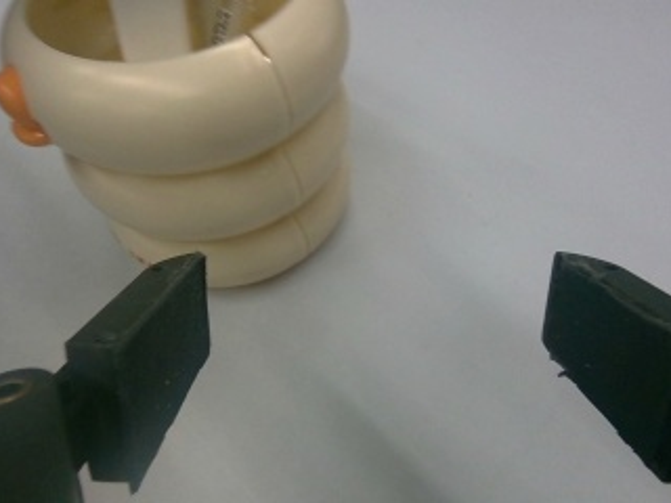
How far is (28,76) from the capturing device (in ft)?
0.36

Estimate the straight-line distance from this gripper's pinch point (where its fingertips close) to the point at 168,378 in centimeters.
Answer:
5.2

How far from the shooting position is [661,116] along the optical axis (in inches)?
8.99

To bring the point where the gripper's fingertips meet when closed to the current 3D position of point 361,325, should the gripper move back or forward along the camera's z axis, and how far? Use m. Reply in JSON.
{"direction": "forward", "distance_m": 0.061}

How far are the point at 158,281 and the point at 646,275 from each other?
0.18 metres

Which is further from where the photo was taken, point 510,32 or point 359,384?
point 510,32

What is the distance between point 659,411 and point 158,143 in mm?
114

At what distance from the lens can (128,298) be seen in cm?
7.8

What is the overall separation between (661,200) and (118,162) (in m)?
0.22

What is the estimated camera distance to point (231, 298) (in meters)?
0.18

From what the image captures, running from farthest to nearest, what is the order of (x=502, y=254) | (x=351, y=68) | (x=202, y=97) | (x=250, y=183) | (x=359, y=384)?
(x=351, y=68)
(x=502, y=254)
(x=359, y=384)
(x=250, y=183)
(x=202, y=97)

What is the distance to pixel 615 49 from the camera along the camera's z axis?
0.855 ft

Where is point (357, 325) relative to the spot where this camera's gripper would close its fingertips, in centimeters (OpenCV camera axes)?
(0.0, 2.0, 6.1)

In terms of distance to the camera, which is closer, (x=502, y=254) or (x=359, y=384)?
(x=359, y=384)

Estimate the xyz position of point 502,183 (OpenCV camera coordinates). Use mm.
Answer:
(76, -31, 209)

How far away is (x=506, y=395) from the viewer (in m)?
0.16

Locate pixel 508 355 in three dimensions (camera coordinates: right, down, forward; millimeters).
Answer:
(62, 38, 164)

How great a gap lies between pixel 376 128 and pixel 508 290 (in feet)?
0.35

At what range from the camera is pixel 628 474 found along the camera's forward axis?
0.14 m

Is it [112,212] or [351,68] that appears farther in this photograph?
[351,68]

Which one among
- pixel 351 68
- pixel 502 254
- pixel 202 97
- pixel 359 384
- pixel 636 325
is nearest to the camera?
pixel 636 325

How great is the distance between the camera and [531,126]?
0.748ft

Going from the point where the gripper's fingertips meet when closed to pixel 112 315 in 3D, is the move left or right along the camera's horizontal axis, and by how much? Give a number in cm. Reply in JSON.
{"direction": "left", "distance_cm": 4.5}

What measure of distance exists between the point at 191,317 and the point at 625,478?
141 millimetres

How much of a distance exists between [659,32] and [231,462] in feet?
1.06

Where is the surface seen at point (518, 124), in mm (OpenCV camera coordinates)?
(93, -64, 230)

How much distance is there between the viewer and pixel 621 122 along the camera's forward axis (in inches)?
8.94
